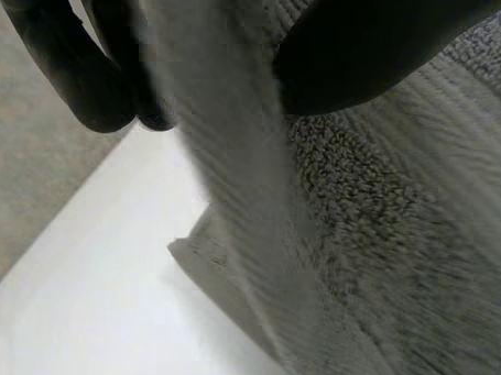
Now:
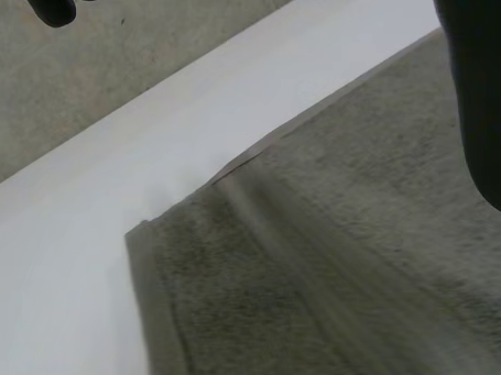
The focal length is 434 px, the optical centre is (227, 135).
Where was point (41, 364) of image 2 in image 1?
out of view
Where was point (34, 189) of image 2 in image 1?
[54, 255]
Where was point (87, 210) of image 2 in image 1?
[115, 251]
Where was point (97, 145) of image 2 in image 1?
[98, 197]
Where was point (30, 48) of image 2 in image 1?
[8, 131]
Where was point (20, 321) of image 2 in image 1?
[96, 358]
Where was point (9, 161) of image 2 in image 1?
[18, 240]
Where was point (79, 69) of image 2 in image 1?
[58, 136]
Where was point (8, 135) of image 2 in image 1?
[10, 217]
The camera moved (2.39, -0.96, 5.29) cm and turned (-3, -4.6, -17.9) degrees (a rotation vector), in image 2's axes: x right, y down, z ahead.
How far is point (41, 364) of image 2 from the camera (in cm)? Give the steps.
Match in image 1: out of view, so can't triangulate
Depth by eye ≈ 25.5 cm
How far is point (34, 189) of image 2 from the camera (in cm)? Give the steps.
Match in image 1: (54, 255)
Lens distortion: small
With the camera's turn undone = (54, 255) rotated by (3, 4.6, 17.9) degrees = (71, 177)
Disparity in x = 71 - 34 = 37 px
Pixels from centre = 71 - 227 = -156 px
Depth = (focal length * move right - pixels from centre * move ahead) / disparity = (434 * 2.39 - (-156) * 5.29) / 37 = (1037.26 - (-825.24)) / 37 = 1862.5 / 37 = 50.3 cm
